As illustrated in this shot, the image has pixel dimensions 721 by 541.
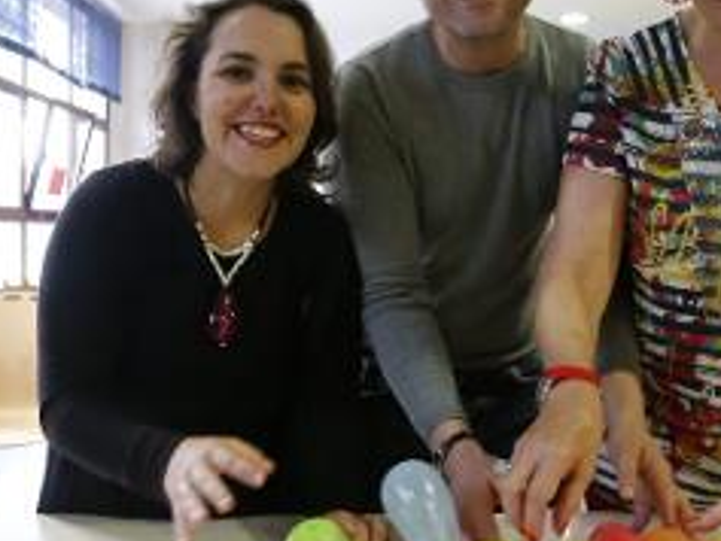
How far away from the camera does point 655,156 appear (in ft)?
3.86

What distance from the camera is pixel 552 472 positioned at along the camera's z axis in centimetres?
98

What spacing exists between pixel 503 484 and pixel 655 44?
60 cm

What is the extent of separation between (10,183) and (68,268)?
18.2ft

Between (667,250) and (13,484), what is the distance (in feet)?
13.7

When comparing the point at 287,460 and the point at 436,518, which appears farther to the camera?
the point at 287,460

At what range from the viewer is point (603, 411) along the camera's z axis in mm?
1150

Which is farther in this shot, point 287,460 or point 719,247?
point 287,460

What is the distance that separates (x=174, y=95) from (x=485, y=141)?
484mm

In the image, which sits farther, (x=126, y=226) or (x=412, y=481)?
(x=126, y=226)

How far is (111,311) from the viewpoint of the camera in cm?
142

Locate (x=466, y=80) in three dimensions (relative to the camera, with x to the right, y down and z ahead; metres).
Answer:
(0.16, -0.28, 1.43)

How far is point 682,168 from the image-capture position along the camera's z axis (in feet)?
3.81

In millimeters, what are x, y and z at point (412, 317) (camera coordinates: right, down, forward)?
(75, 64, 1334)

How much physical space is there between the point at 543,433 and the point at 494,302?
49cm

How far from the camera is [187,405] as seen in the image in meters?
1.45

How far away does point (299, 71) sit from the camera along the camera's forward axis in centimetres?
147

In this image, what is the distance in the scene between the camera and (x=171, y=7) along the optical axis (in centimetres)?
805

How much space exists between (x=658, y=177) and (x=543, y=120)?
27 centimetres

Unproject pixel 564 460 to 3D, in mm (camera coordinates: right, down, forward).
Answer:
(212, 195, 989)

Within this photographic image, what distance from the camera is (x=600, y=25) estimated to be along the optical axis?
7.99 m
